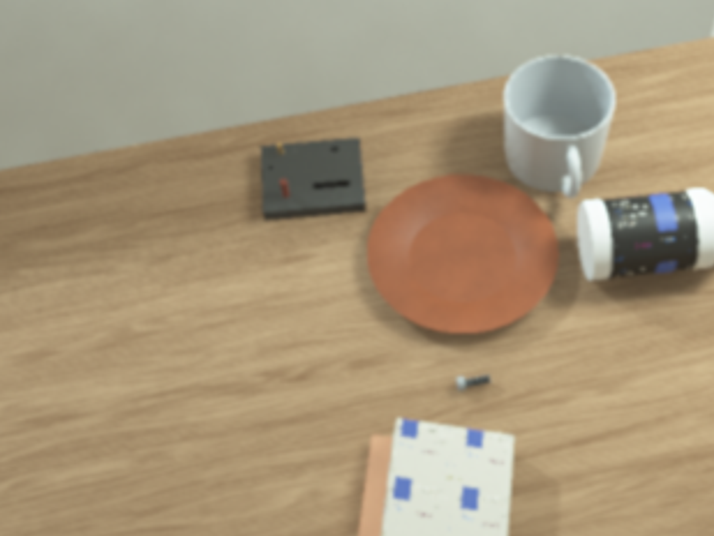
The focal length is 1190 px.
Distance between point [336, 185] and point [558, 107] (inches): 9.0
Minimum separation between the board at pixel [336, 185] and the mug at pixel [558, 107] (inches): 5.4
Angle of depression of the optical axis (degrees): 56
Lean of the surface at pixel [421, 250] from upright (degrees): 89
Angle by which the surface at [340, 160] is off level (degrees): 2
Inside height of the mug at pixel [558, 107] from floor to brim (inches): 3.0
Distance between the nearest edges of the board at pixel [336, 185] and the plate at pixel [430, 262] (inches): 0.7
